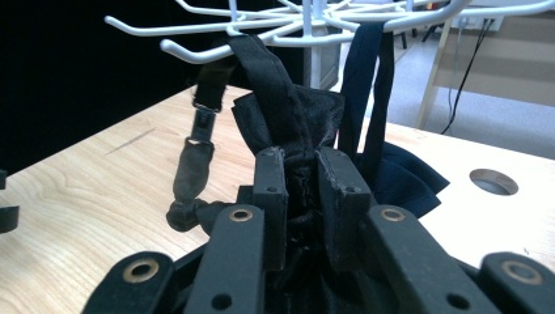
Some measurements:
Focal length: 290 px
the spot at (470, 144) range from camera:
405 mm
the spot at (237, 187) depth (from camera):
346 mm
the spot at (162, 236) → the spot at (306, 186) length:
241 mm
